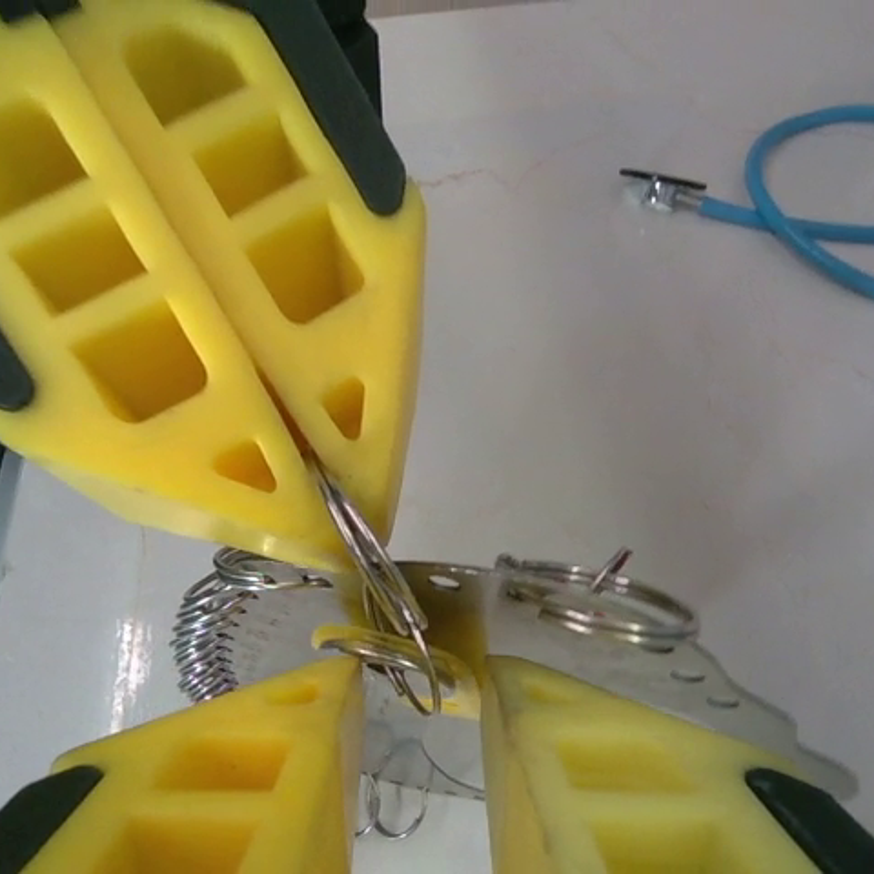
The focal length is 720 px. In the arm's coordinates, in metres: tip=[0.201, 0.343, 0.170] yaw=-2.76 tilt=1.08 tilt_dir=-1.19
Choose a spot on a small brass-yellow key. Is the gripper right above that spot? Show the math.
Small brass-yellow key: at (381, 640)
Where the gripper would land: (424, 833)
Offset right in the picture ≈ -0.006 m
Offset up in the picture ≈ 0.006 m
Picture right, in the arm's axes = (cos(yaw), sin(yaw)) = (cos(-2.76), sin(-2.76)) = (-0.928, -0.372)
Picture up, in the arm's axes = (-sin(yaw), cos(yaw)) = (0.372, -0.928)
Move = offset right × picture right + offset up × picture up = -0.006 × (-0.928, -0.372) + 0.006 × (0.372, -0.928) = (0.008, -0.003) m
Target = tip + move = (0.201, 0.343) + (0.008, -0.003) = (0.209, 0.340) m
Distance to move = √(0.008² + (-0.003)²) = 0.009 m
Lined up (within 0.02 m)? 0.009 < 0.02, so yes
